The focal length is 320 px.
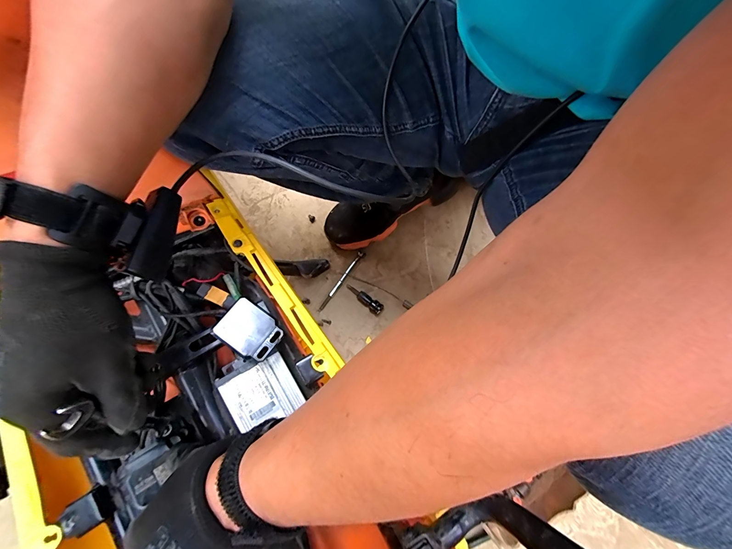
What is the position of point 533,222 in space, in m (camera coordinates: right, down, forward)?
(0.055, -0.017, 0.104)

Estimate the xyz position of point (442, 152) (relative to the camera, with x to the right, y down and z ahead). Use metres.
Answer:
(0.095, -0.150, 0.389)

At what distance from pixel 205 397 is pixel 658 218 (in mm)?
374

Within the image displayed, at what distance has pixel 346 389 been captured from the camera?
124 mm

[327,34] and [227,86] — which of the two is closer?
[227,86]

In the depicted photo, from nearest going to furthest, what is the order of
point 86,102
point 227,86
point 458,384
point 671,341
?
1. point 671,341
2. point 458,384
3. point 86,102
4. point 227,86

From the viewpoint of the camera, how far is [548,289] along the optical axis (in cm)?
7.8

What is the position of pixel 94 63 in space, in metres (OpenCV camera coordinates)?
(-0.144, -0.112, 0.167)

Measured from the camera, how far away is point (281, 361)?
0.332 metres

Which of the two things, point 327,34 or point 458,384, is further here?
point 327,34

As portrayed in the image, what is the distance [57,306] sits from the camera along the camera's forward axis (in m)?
0.182

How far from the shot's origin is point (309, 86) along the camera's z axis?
0.269 m

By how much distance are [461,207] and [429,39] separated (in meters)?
0.380

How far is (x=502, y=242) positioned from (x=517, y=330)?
0.150ft

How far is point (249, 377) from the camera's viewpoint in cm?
31.8

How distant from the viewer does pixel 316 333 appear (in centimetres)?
34.4

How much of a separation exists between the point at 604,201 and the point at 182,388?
38.1 cm

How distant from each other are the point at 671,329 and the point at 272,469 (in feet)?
0.524

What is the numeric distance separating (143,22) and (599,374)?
0.250m

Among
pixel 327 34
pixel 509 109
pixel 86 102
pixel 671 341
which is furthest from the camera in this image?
pixel 509 109

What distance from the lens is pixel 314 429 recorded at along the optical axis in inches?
5.23

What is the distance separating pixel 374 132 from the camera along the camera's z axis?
32.2 cm

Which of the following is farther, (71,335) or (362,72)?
(362,72)
